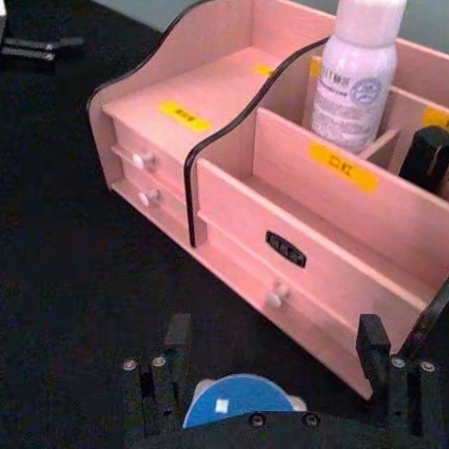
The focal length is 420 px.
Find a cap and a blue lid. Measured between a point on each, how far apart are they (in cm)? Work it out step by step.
Cap: at (371, 5), depth ≈ 21.3 cm
Blue lid: at (242, 393), depth ≈ 19.5 cm
Offset across the image ≈ 20.3 cm
Depth offset = 21.3 − 19.5 = 1.8 cm
Straight-line distance = √(offset across the image² + depth offset²) = √(20.3² + 1.8²) = 20.4 cm
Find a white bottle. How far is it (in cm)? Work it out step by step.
Position in the image: (359, 53)
Edge pixels: (322, 54), (393, 72)
Apparent size = √((393 − 322)² + (72 − 54)²) = 73 px
Physical size ≈ 4.2 cm
Depth = focal length × physical size ÷ apparent size = 420 × 4.2 ÷ 73 = 24.2 cm
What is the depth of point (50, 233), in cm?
33.4
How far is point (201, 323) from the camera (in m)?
0.282
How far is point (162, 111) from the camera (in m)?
0.320
